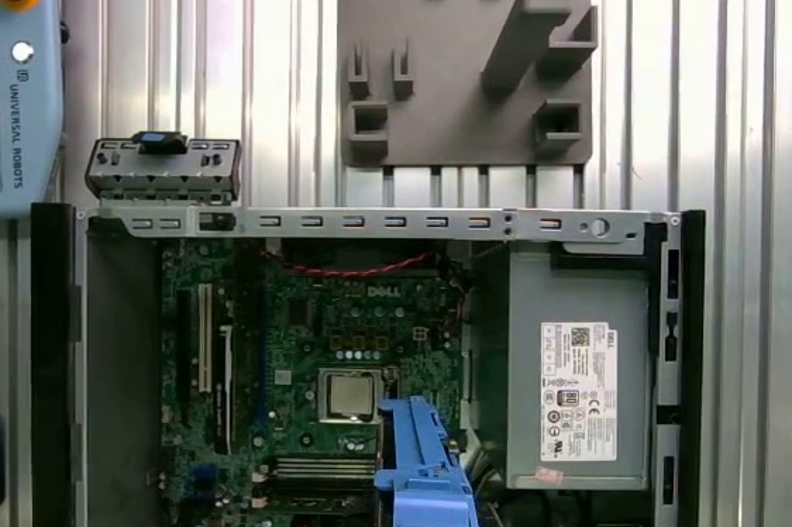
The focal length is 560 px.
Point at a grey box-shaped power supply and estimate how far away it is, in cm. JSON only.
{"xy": [579, 365], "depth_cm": 30.9}
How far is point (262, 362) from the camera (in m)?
0.444
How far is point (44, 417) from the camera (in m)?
0.296
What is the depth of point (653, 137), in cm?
46.4
